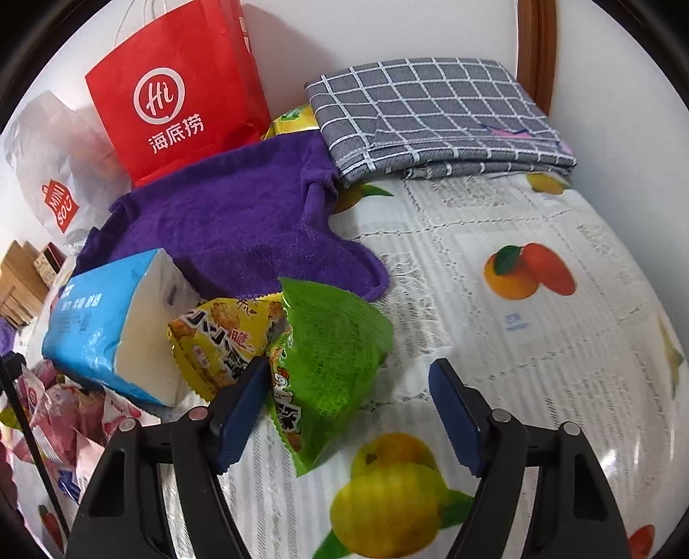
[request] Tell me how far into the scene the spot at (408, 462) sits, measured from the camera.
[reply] 10.3 cm.
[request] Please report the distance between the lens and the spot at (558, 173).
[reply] 24.6 cm.
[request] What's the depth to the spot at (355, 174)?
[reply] 22.3 cm.
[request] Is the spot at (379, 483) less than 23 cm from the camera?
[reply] Yes.
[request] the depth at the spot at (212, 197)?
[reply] 27.2 cm.
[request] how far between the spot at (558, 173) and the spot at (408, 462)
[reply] 37.5 cm.
